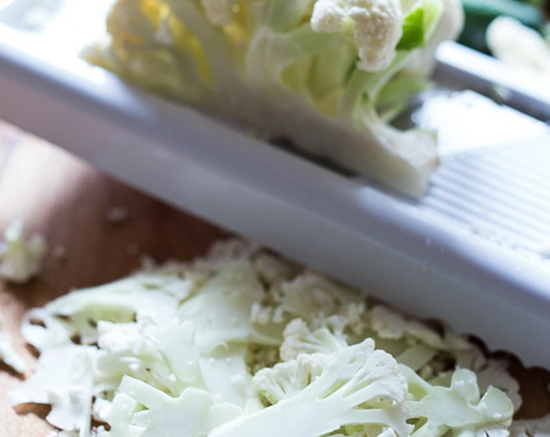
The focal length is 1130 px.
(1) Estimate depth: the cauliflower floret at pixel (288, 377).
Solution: around 35.4 centimeters
